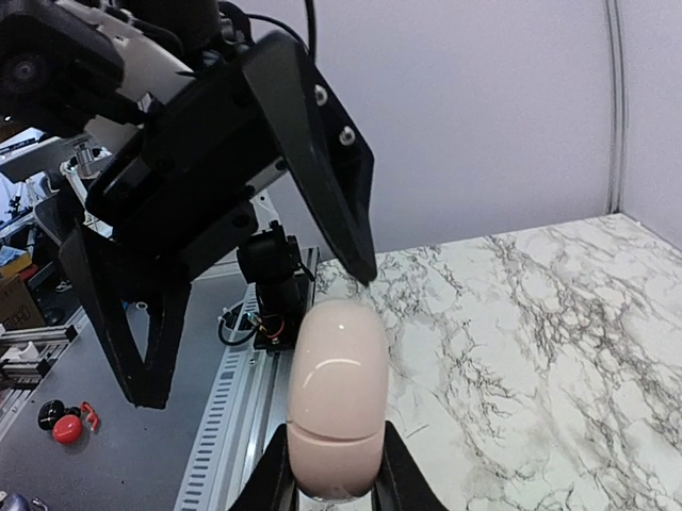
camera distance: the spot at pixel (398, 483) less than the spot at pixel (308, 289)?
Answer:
yep
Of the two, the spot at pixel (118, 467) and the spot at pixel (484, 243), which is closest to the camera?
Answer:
the spot at pixel (118, 467)
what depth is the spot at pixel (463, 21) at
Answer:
57.2 centimeters
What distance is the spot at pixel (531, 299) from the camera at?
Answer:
48.5 centimeters
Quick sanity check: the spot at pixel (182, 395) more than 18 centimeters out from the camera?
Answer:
yep
